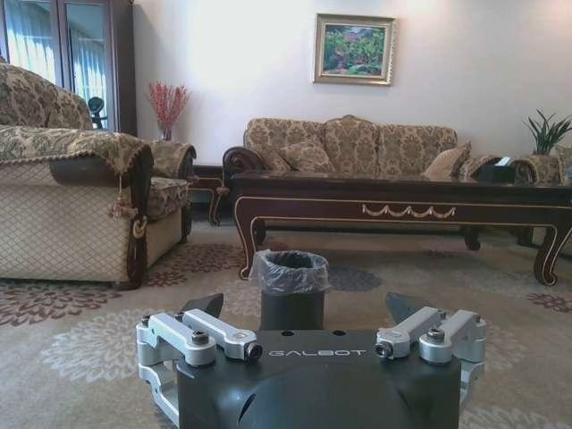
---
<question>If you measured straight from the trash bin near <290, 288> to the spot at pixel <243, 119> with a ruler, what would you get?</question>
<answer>9.4 feet</answer>
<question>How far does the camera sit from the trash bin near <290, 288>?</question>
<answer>3.5 feet</answer>
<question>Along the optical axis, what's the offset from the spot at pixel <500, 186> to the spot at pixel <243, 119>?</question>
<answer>6.5 feet</answer>
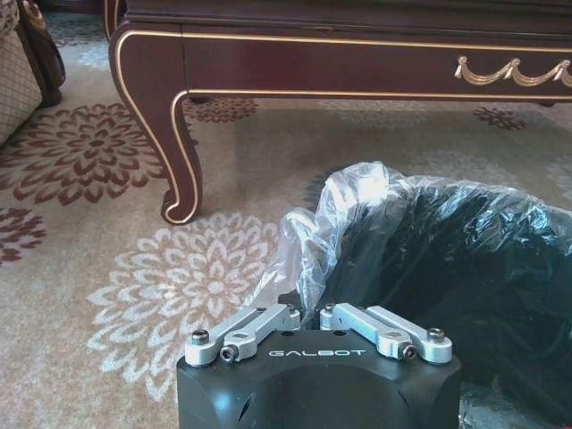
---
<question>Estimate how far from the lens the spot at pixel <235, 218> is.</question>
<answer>2.8 feet</answer>
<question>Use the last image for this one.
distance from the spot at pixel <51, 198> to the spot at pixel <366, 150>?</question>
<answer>3.0 feet</answer>
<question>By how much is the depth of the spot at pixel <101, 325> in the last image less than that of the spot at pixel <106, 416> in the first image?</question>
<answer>0.6 feet</answer>
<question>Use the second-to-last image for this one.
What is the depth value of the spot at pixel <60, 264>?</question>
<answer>4.8 feet</answer>
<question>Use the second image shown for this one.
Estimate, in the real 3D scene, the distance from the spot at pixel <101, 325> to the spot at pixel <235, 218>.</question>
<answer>1.2 feet</answer>
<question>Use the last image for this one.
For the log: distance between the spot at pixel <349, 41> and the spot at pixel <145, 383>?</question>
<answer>2.1 feet</answer>
